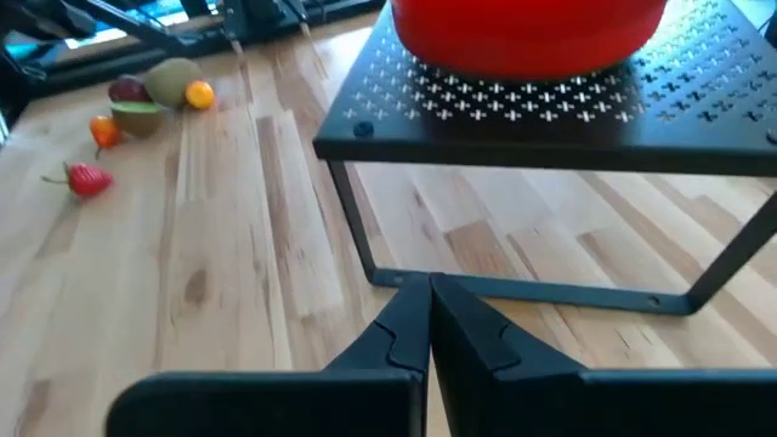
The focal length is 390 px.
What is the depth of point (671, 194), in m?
0.312
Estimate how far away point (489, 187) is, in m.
0.342
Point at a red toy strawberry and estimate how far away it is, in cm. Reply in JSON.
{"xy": [90, 180], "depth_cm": 39.2}
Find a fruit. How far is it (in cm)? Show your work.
Position in the image: (168, 78)
Edge pixels: (155, 102), (185, 59)
Span in the image = √((185 − 155)² + (102 − 59)²) = 52 px
True span ≈ 6.6 cm
Distance = focal length × true span / span in the image = 390 × 6.6 / 52 = 49.5 cm
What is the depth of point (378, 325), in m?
0.073
